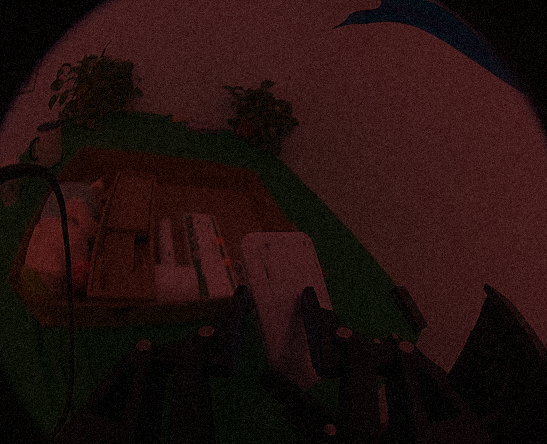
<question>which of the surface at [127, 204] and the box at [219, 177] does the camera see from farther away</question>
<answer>box at [219, 177]</answer>
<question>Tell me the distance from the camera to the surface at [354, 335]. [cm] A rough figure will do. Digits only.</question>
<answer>7</answer>
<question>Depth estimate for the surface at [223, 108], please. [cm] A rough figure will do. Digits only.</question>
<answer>106</answer>
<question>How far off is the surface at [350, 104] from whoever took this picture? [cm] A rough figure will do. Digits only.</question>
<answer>76</answer>
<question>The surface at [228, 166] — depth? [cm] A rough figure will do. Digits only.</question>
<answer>49</answer>
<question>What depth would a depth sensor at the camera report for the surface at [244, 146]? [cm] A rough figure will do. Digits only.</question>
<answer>101</answer>
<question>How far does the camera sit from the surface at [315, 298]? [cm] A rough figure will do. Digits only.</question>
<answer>11</answer>
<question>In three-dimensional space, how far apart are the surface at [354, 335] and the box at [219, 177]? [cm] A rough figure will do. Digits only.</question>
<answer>50</answer>
